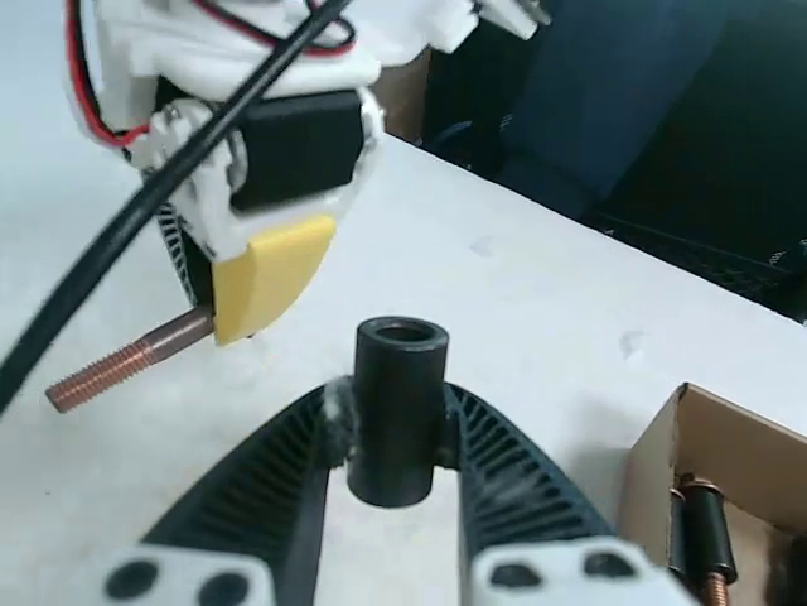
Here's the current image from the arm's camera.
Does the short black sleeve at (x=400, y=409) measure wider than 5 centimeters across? No
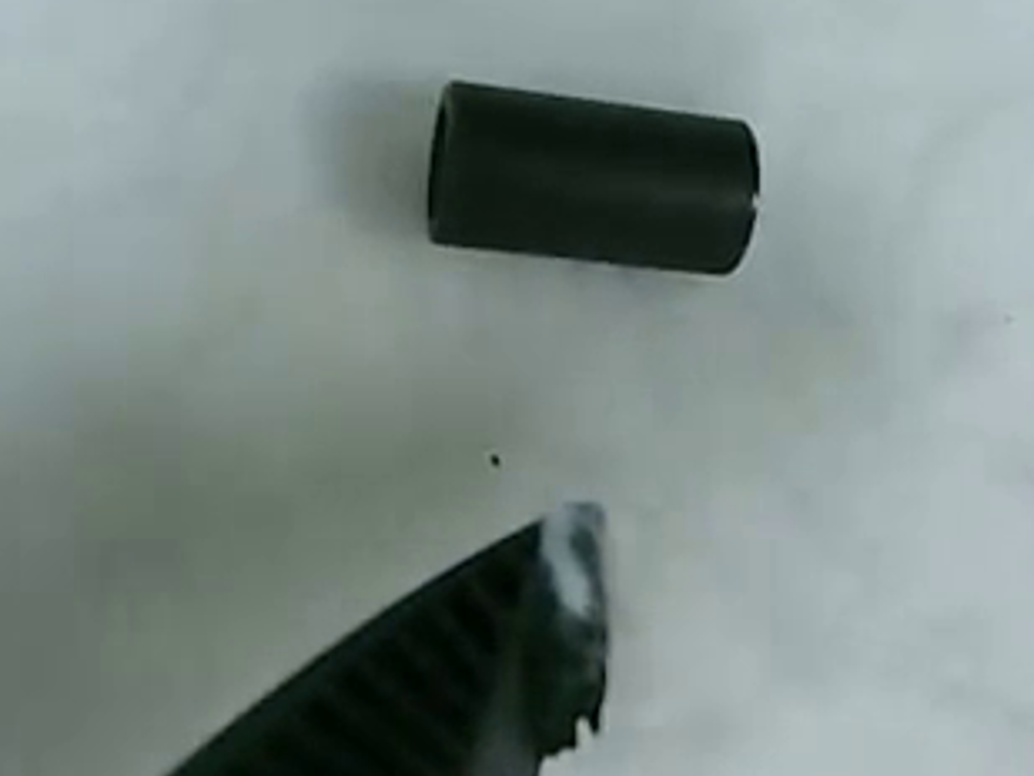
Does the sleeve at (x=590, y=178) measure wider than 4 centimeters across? No
